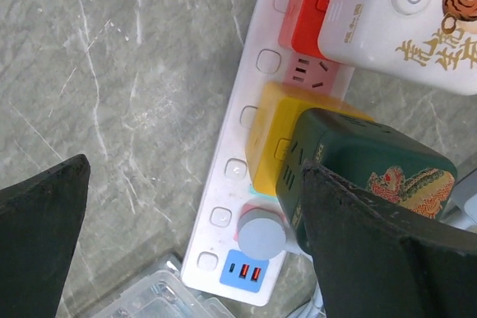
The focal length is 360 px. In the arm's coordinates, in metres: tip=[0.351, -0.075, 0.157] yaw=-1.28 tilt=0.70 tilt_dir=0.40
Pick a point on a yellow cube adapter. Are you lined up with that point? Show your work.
Yellow cube adapter: at (285, 100)
Where the gripper would land if lowered straight down: (217, 110)
Error right in the picture: about 0.042 m
Error up in the picture: about 0.022 m
Picture right, in the arm's axes = (cos(yaw), sin(yaw)) = (cos(-1.28), sin(-1.28)) = (0.287, -0.958)
Picture up, in the arm's axes = (-sin(yaw), cos(yaw)) = (0.958, 0.287)
Move = error right * picture right + error up * picture up = 0.042 * (0.287, -0.958) + 0.022 * (0.958, 0.287) = (0.033, -0.034) m
Goal = tip + move = (0.351, -0.075) + (0.033, -0.034) = (0.384, -0.109) m
Length of the move = sqrt(0.033^2 + (-0.034)^2) = 0.047 m
Lined up (within 0.02 m)? 0.047 >= 0.02, so no
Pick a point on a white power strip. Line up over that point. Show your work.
White power strip: at (230, 194)
Where the gripper would land if lowered straight down: (217, 110)
Error right in the picture: about 0.013 m
Error up in the picture: about -0.061 m
Picture right, in the arm's axes = (cos(yaw), sin(yaw)) = (cos(-1.28), sin(-1.28)) = (0.287, -0.958)
Picture up, in the arm's axes = (-sin(yaw), cos(yaw)) = (0.958, 0.287)
Move = error right * picture right + error up * picture up = 0.013 * (0.287, -0.958) + (-0.061) * (0.958, 0.287) = (-0.055, -0.030) m
Goal = tip + move = (0.351, -0.075) + (-0.055, -0.030) = (0.296, -0.105) m
Length of the move = sqrt((-0.055)^2 + (-0.030)^2) = 0.063 m
Already lined up (within 0.02 m)? 0.063 >= 0.02, so no
